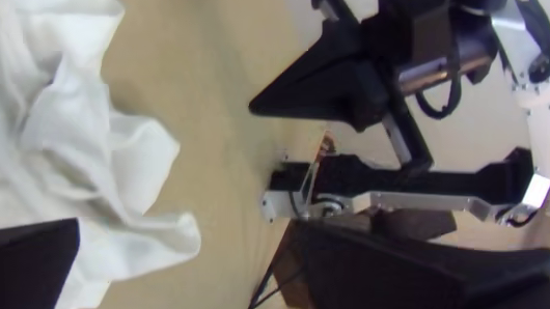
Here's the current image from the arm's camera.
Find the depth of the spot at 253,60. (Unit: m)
0.508 m
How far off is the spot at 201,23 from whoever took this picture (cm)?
39.9 cm
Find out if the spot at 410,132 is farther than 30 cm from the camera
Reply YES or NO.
NO
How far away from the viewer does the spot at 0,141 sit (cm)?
18.0 cm
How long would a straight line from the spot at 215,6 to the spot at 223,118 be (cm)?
14.4 cm
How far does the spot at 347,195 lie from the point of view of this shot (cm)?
48.8 cm
